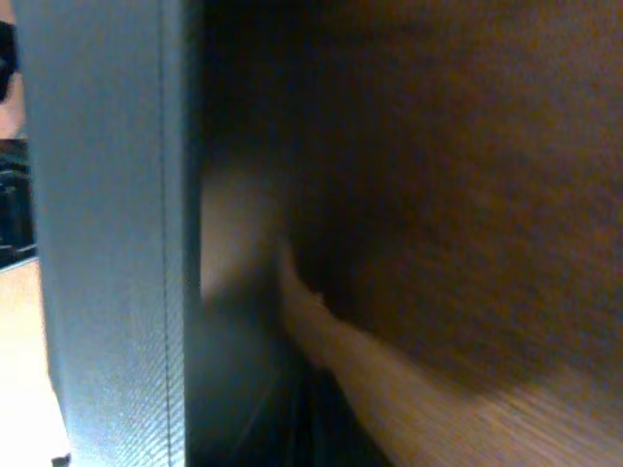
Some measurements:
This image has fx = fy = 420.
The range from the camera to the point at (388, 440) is 12 centimetres.
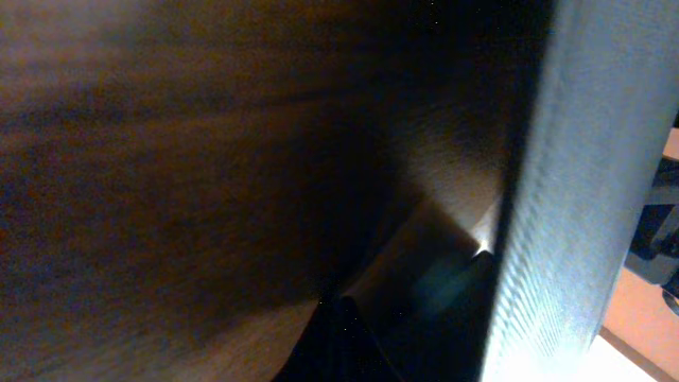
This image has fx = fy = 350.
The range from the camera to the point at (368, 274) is 10 centimetres.
